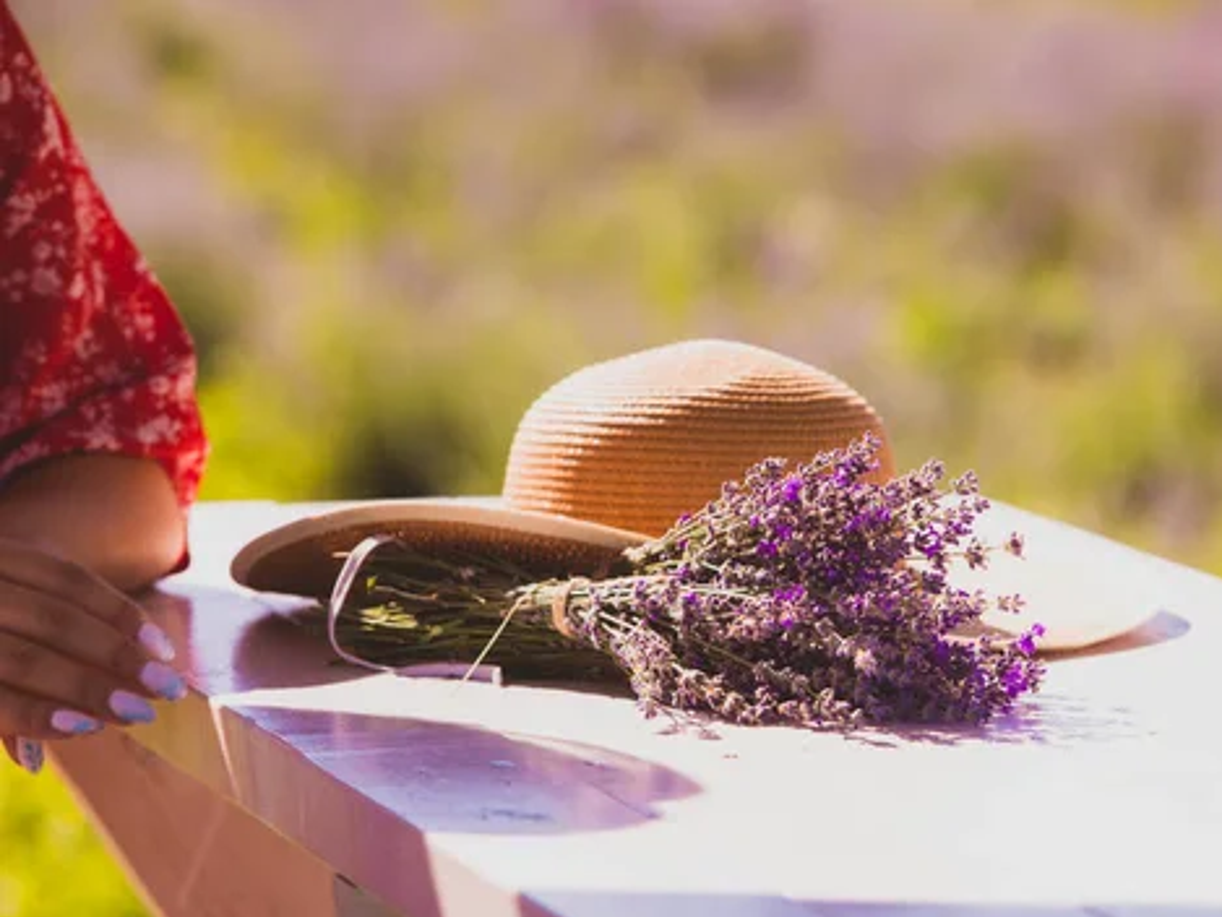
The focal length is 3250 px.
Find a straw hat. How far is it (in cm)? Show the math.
Position in the image: (613, 472)
Opposite edges: (230, 566), (1137, 605)
Size in pixels = √((1137 - 230)² + (605 - 566)²) = 908 px
Real size ≈ 41.2 cm
Distance from the camera = focal length · real size / size in pixels = 3250 · 41.2 / 908 = 147.5 cm
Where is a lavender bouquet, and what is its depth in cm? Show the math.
Position in the image: (738, 605)
Opposite edges: (332, 616), (1014, 600)
Size in pixels = √((1014 - 332)² + (616 - 600)²) = 682 px
Real size ≈ 27.3 cm
Distance from the camera = focal length · real size / size in pixels = 3250 · 27.3 / 682 = 130.1 cm
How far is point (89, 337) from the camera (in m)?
1.583
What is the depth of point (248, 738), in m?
1.260
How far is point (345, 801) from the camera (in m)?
1.170
